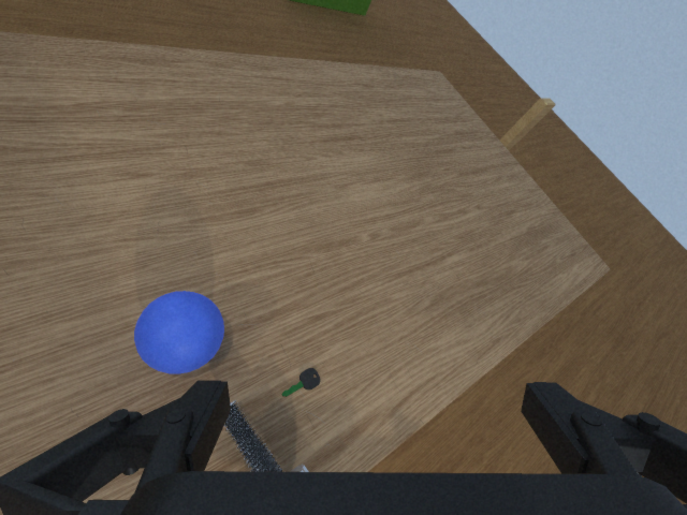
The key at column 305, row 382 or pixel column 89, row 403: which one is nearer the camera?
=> Between the key at column 305, row 382 and pixel column 89, row 403, the one that comes first in depth is pixel column 89, row 403.
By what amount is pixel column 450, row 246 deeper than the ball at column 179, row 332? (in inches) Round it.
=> The extra depth of pixel column 450, row 246 over the ball at column 179, row 332 is 11 in.
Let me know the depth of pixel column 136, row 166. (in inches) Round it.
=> The distance between the camera and pixel column 136, row 166 comes out to 15 in.
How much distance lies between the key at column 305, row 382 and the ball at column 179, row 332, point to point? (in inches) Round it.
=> The estimated distance from the ball at column 179, row 332 to the key at column 305, row 382 is 5 in.
